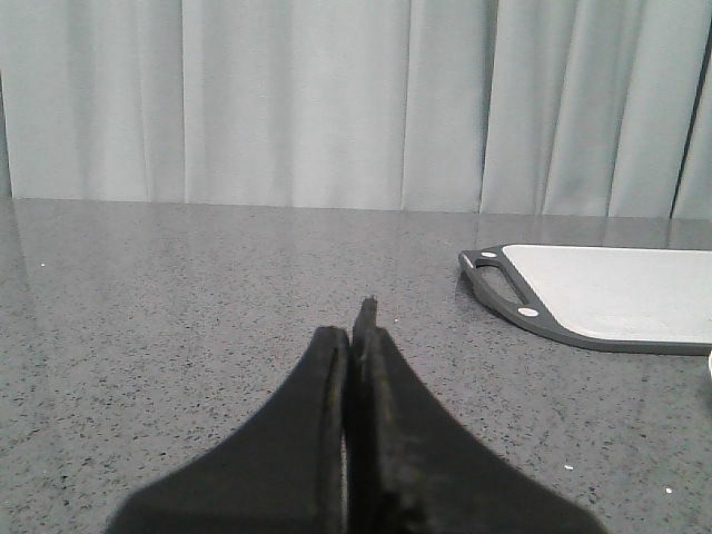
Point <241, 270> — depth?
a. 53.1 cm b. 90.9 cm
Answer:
a
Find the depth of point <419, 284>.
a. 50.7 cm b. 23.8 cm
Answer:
a
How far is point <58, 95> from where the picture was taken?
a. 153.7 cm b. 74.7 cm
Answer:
b
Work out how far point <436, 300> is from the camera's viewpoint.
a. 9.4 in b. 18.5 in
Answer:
b
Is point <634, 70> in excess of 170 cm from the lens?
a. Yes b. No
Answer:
b
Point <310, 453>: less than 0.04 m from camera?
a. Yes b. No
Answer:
b
